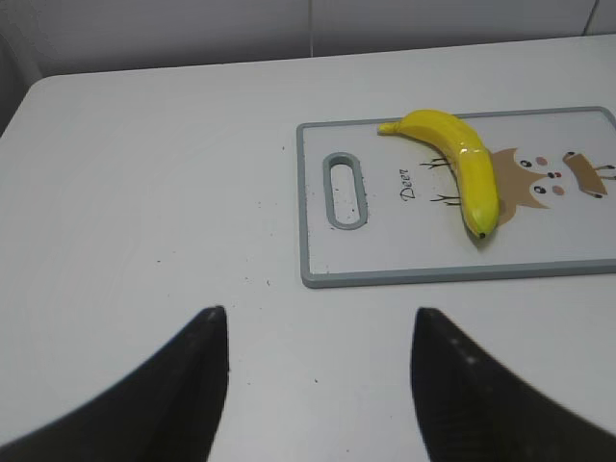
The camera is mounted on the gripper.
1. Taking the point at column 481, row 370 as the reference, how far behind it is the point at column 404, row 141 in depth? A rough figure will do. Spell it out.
Four hundred thirty-eight millimetres.
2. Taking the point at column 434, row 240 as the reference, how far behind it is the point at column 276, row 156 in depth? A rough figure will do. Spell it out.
Ninety-six millimetres.
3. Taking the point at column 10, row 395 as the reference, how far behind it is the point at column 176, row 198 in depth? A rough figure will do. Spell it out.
One hundred thirty-two millimetres.
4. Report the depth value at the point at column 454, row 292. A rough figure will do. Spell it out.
Four hundred one millimetres.
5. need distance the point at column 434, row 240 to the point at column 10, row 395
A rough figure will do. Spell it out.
Three hundred sixty-four millimetres.
